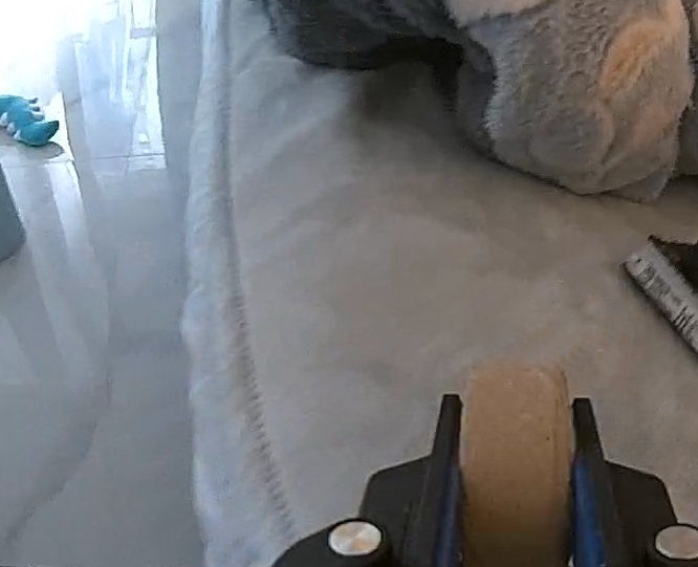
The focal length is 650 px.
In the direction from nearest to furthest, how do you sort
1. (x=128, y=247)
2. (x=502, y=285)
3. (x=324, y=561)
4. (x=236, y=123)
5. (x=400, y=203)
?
1. (x=324, y=561)
2. (x=502, y=285)
3. (x=400, y=203)
4. (x=236, y=123)
5. (x=128, y=247)

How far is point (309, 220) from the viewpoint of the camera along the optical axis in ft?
0.895

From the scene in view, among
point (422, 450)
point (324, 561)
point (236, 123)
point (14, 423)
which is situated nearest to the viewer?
point (324, 561)

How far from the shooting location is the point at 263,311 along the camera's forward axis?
0.821ft

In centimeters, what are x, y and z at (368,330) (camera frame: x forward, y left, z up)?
(23.0, -0.7, -1.7)

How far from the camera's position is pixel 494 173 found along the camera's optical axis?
0.303m

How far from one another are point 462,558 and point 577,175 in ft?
0.778

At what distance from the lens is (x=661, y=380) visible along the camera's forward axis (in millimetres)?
219

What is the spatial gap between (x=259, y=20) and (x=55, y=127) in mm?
727

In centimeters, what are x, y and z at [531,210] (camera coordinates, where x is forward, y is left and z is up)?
(28.8, -8.4, 3.4)

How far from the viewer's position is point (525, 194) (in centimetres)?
29.5

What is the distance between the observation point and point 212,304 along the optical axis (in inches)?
10.69

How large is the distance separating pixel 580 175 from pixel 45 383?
2.136 ft

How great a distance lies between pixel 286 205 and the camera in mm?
284

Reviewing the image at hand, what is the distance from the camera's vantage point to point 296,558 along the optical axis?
7.9cm

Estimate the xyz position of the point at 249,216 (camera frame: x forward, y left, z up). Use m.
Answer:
(0.291, 0.046, 0.030)

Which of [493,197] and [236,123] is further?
[236,123]

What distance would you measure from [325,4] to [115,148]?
2.701 feet

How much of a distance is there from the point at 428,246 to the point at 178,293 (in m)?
0.611

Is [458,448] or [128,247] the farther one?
[128,247]

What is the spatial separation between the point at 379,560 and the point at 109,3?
1.587 metres

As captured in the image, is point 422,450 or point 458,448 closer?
point 458,448

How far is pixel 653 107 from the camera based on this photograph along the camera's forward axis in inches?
9.90
